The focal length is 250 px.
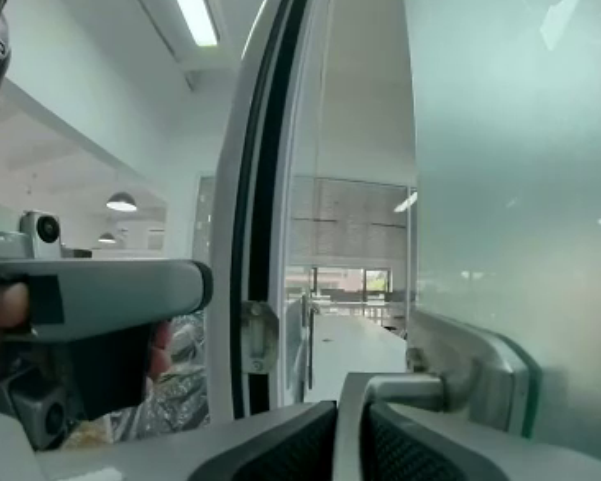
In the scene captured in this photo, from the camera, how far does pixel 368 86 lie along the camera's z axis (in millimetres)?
3138

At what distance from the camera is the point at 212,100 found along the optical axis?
3464 mm

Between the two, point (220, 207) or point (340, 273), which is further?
point (340, 273)

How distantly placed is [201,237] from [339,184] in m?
1.89

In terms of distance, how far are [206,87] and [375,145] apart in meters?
2.58

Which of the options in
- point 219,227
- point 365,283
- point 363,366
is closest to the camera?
point 219,227

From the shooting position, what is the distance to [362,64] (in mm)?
2922

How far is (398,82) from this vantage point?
3038 mm

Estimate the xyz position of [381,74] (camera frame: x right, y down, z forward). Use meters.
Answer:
(0.967, -2.264, 2.988)

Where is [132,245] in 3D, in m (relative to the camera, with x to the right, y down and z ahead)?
(-2.655, 0.004, 3.758)

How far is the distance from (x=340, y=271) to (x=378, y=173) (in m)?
1.41

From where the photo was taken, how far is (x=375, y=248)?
3189 mm

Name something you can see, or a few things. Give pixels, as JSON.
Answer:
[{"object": "handle", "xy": [345, 447]}]

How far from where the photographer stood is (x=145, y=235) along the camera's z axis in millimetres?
3707

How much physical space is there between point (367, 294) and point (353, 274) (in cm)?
31.9

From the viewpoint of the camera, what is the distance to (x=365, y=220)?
127.74 inches

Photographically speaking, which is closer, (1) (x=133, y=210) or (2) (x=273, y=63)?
(2) (x=273, y=63)

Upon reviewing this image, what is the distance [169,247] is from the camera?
323.2cm
